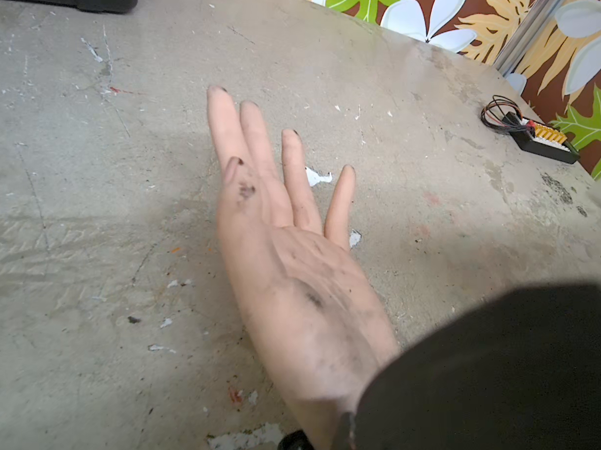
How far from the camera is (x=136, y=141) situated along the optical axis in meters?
0.240

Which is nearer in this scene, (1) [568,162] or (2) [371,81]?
(2) [371,81]

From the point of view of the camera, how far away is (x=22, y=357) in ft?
0.503

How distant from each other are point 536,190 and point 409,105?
0.202m

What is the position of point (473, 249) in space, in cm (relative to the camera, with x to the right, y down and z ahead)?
(16.0, 2.0, 28.0)

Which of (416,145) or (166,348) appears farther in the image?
(416,145)

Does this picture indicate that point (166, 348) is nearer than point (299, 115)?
Yes

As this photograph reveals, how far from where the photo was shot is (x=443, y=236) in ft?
0.910

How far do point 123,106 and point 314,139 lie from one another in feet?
0.452

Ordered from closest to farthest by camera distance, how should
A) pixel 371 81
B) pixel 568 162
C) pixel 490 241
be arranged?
pixel 490 241, pixel 371 81, pixel 568 162

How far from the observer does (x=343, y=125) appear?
1.081ft

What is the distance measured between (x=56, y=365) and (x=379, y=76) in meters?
0.413

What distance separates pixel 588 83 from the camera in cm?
56.2

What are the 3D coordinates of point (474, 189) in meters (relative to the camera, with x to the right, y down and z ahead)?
(0.196, -0.038, 0.343)

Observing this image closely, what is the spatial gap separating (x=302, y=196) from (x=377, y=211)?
9.6 centimetres

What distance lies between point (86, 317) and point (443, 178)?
12.16 inches

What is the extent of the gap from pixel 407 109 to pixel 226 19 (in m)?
0.216

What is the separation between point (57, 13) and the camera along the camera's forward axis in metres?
0.291

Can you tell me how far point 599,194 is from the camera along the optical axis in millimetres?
70

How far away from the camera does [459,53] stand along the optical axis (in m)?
0.677

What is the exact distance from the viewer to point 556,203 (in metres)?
0.389

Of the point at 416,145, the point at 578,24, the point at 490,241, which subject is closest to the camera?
the point at 490,241

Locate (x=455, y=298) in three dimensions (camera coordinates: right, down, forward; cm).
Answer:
(12.1, 5.4, 23.8)
